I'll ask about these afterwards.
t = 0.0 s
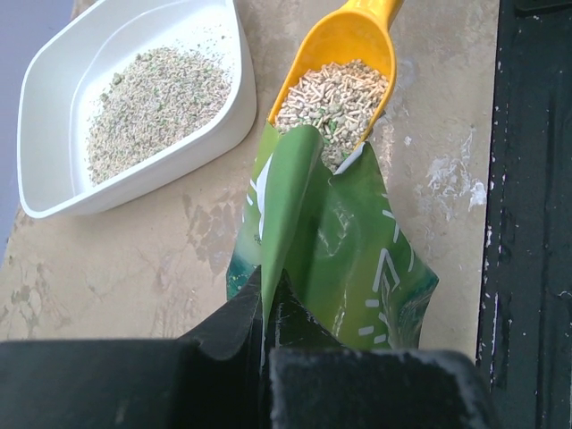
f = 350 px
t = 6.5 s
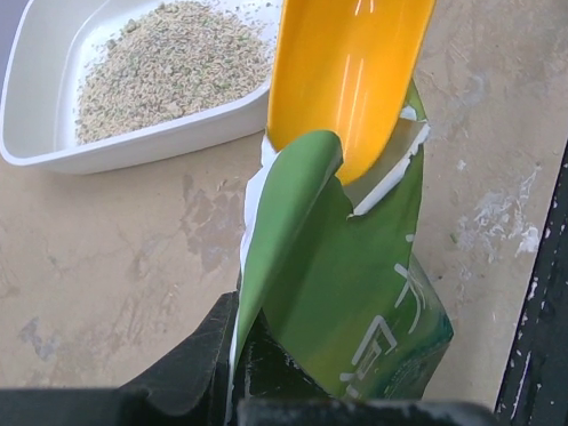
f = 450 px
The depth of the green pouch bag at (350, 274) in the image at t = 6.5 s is 0.16 metres.
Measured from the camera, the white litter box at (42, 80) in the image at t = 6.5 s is 0.55 metres away.
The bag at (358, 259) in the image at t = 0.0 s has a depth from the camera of 0.15 metres.
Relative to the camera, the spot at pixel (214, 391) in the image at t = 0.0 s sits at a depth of 0.05 metres.
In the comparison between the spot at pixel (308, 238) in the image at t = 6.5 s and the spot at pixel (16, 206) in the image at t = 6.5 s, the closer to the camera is the spot at pixel (308, 238) in the image at t = 6.5 s.
